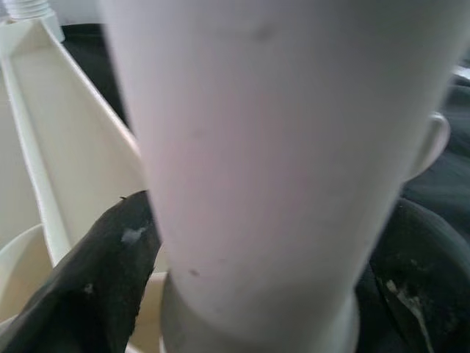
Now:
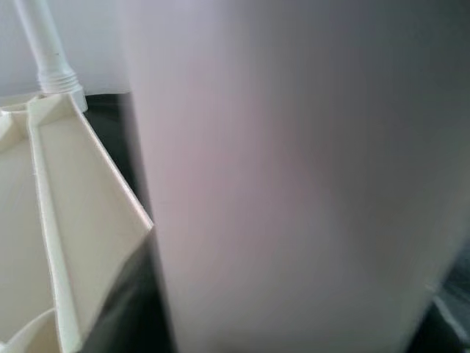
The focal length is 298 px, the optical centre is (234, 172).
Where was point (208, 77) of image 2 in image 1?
out of view
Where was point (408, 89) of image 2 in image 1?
out of view
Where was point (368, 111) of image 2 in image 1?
out of view
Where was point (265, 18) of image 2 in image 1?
out of view
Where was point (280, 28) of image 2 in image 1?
out of view
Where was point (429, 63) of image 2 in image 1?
out of view
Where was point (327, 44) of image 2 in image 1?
out of view
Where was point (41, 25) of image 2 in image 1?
out of view
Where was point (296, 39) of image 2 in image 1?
out of view
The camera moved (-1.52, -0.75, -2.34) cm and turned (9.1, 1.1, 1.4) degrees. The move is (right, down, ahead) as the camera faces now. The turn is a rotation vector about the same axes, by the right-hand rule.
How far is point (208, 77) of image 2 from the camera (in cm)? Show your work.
In image 1: out of view, so can't triangulate
Estimated depth ≈ 5.4 cm
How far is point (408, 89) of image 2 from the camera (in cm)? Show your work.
In image 1: out of view, so can't triangulate
Estimated depth ≈ 4.9 cm
